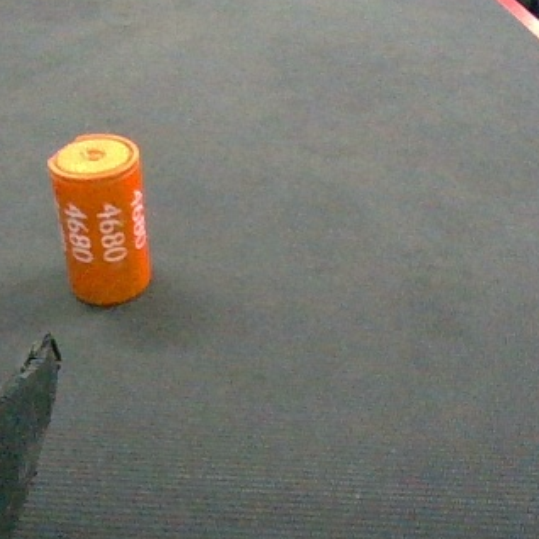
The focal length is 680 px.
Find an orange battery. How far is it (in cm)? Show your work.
Location: (100, 221)
Endpoints: (90, 135), (114, 305)
Apparent size = sqrt((114 - 90)^2 + (305 - 135)^2) = 172 px
Physical size: about 9.2 cm
Distance from the camera = focal length * physical size / apparent size = 680 * 9.2 / 172 = 36.4 cm
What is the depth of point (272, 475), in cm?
28.4
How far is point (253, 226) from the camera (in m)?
0.443
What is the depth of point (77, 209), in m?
0.337
